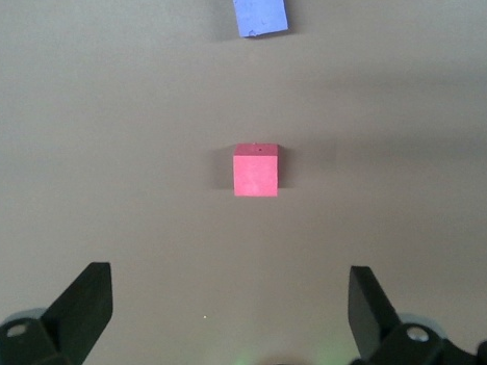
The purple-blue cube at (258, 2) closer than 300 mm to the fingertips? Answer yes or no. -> no
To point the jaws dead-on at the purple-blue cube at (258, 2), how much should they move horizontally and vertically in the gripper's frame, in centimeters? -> Move the gripper 1.3 cm to the right and 19.8 cm up.
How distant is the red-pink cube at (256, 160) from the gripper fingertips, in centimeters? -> It measures 38.6 cm.
